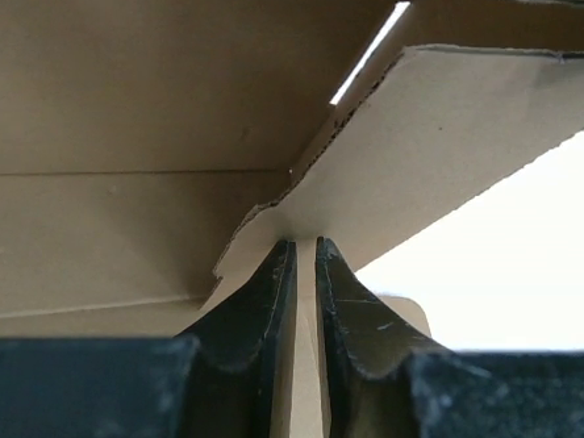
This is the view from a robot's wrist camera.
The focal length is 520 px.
Along the line the hand is pointing, how far ahead of the fingertips does the box at (74, 221) lie? [centimeters] Leave out the unit.
3.8
Could you tell me how far to the left or right the box at (74, 221) is from the fingers? [centimeters]
9.2 left
